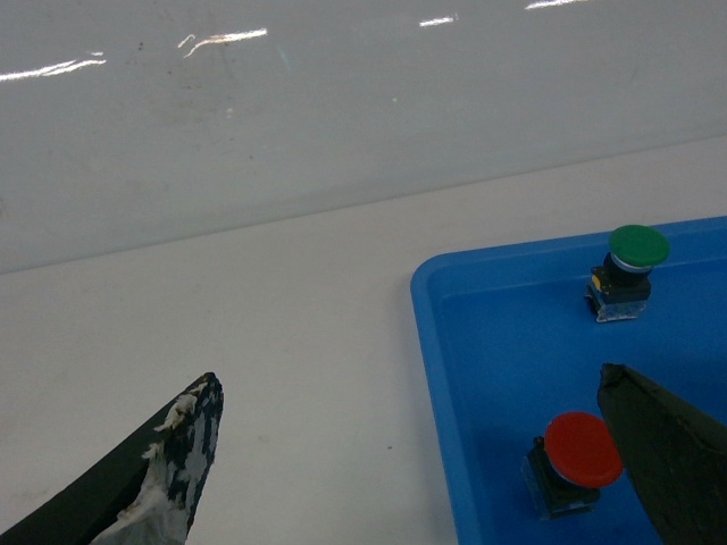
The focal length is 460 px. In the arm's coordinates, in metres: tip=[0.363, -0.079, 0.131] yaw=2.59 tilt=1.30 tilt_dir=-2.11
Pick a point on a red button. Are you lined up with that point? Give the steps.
Red button: at (582, 451)
Where the gripper would land if it went straight down: below the picture
Offset right in the picture: about 0.080 m
Offset up in the picture: about 0.041 m
Picture right, in the arm's axes = (cos(yaw), sin(yaw)) = (cos(2.59), sin(2.59)) = (-0.852, 0.524)
Picture up, in the arm's axes = (-sin(yaw), cos(yaw)) = (-0.524, -0.852)
Move = offset right * picture right + offset up * picture up = 0.080 * (-0.852, 0.524) + 0.041 * (-0.524, -0.852) = (-0.090, 0.007) m
New position = tip + move = (0.363, -0.079) + (-0.090, 0.007) = (0.273, -0.072) m
Distance to move = sqrt((-0.090)^2 + 0.007^2) = 0.090 m
Lined up (within 0.02 m)? 0.090 >= 0.02, so no
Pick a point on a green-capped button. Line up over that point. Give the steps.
Green-capped button: at (636, 245)
Where the gripper would land if it went straight down: below the picture
Offset right in the picture: about 0.162 m
Offset up in the picture: about 0.178 m
Picture right, in the arm's axes = (cos(yaw), sin(yaw)) = (cos(2.59), sin(2.59)) = (-0.852, 0.524)
Picture up, in the arm's axes = (-sin(yaw), cos(yaw)) = (-0.524, -0.852)
Move = offset right * picture right + offset up * picture up = 0.162 * (-0.852, 0.524) + 0.178 * (-0.524, -0.852) = (-0.231, -0.067) m
New position = tip + move = (0.363, -0.079) + (-0.231, -0.067) = (0.132, -0.146) m
Distance to move = sqrt((-0.231)^2 + (-0.067)^2) = 0.241 m
Lined up already (within 0.02 m)? 0.241 >= 0.02, so no
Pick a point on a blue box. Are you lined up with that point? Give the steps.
Blue box: at (426, 298)
Where the gripper would land if it went straight down: below the picture
Offset right in the picture: about 0.017 m
Offset up in the picture: about 0.186 m
Picture right, in the arm's axes = (cos(yaw), sin(yaw)) = (cos(2.59), sin(2.59)) = (-0.852, 0.524)
Picture up, in the arm's axes = (-sin(yaw), cos(yaw)) = (-0.524, -0.852)
Move = offset right * picture right + offset up * picture up = 0.017 * (-0.852, 0.524) + 0.186 * (-0.524, -0.852) = (-0.112, -0.150) m
New position = tip + move = (0.363, -0.079) + (-0.112, -0.150) = (0.251, -0.229) m
Distance to move = sqrt((-0.112)^2 + (-0.150)^2) = 0.187 m
Lined up (within 0.02 m)? 0.187 >= 0.02, so no
